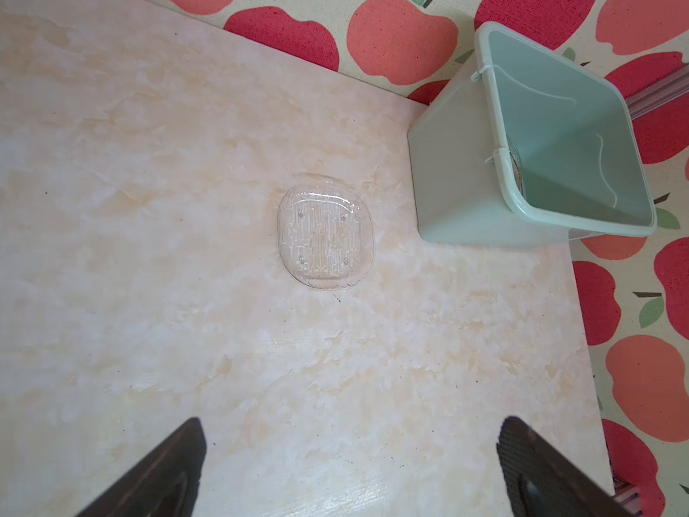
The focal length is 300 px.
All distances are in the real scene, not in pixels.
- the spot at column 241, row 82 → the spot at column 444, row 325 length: 46.0 centimeters.
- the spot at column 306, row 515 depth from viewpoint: 35.5 centimeters.
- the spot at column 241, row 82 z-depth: 43.2 centimeters.
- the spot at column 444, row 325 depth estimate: 49.3 centimeters.
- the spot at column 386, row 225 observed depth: 48.7 centimeters.
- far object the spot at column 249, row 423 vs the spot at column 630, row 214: The spot at column 630, row 214.
